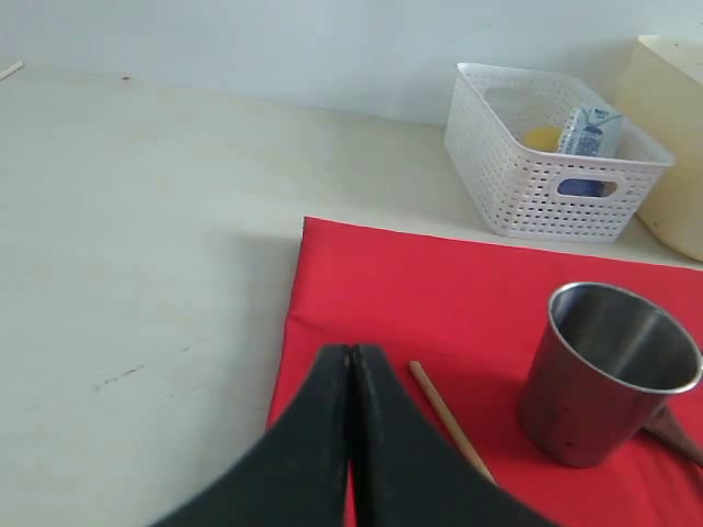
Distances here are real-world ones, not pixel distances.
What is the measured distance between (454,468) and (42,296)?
35.3cm

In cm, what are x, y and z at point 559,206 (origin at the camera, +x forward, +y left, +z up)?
(47.3, -18.1, 5.0)

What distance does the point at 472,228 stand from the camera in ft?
1.625

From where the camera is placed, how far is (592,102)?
1.874ft

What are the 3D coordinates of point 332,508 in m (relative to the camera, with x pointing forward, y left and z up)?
(0.063, 0.002, -0.028)

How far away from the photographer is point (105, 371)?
1.042ft

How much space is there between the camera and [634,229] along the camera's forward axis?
54.0 cm

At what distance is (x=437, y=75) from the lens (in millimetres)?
629

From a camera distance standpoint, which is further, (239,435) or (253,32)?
(253,32)

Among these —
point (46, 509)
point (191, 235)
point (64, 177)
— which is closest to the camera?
point (46, 509)

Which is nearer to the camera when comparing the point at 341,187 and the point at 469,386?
the point at 469,386

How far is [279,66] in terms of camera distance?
0.628 metres

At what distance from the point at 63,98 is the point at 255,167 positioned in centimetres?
23.7

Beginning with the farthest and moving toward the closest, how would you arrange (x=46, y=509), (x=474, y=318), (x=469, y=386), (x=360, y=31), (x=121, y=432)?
1. (x=360, y=31)
2. (x=474, y=318)
3. (x=469, y=386)
4. (x=121, y=432)
5. (x=46, y=509)

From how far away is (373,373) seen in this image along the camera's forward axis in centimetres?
10.1

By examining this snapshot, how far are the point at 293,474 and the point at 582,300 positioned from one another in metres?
0.284

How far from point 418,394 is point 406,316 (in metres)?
0.060

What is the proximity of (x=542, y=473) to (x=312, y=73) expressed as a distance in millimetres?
495

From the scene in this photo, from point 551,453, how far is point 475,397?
5.1cm

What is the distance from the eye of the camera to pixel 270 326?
0.363 m

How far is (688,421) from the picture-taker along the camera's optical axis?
34.8 centimetres

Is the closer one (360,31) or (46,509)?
(46,509)

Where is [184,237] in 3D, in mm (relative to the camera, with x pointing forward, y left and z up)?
(424, 131, 21)
